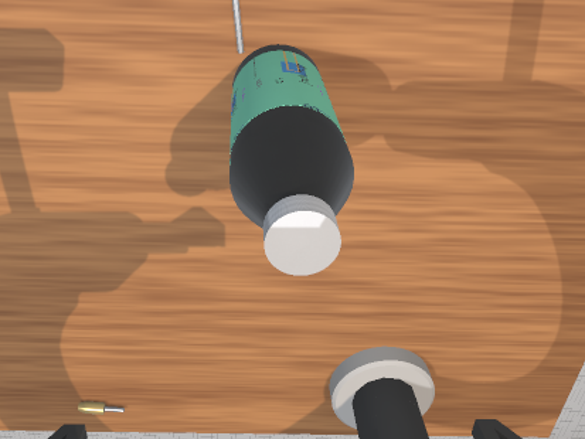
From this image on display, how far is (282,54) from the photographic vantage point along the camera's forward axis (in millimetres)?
358

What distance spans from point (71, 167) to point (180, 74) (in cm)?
10.3

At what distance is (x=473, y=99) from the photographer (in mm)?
408

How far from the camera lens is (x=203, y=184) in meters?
0.42

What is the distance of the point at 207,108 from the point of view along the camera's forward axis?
15.56 inches

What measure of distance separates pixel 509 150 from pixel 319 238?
247mm

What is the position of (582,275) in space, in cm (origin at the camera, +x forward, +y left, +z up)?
(49.0, -22.9, -4.5)

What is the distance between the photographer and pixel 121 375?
1.673ft

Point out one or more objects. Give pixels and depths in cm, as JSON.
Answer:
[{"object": "plug", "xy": [97, 408], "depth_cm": 51.6}, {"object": "bottle", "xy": [288, 157], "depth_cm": 25.4}]

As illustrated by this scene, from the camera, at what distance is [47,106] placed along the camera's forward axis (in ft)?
1.26

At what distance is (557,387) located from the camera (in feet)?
1.82

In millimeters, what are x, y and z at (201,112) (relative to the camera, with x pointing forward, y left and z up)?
(396, 61, 71)

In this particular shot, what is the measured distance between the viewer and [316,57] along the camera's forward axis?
38.5 cm
